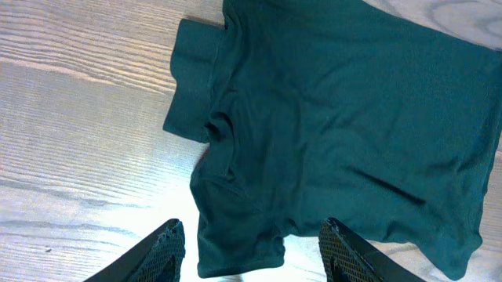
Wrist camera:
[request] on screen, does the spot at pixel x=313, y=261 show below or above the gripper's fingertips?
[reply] below
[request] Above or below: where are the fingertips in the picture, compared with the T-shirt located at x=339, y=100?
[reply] below
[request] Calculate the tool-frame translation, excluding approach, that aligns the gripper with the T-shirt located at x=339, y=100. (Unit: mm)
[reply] right 152, down 61
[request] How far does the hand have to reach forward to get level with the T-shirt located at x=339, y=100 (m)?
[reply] 0.363
